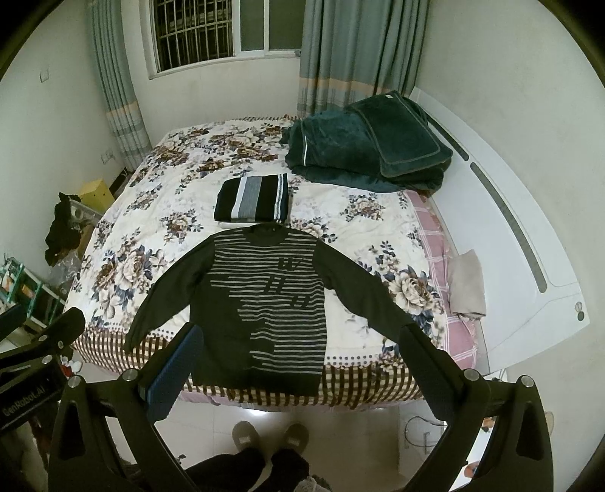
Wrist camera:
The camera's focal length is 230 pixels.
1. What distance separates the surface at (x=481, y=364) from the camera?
~541 millimeters
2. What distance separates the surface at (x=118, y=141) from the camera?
~1536 millimeters
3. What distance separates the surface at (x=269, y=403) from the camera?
~485 millimeters
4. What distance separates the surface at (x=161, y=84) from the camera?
~1287 millimeters
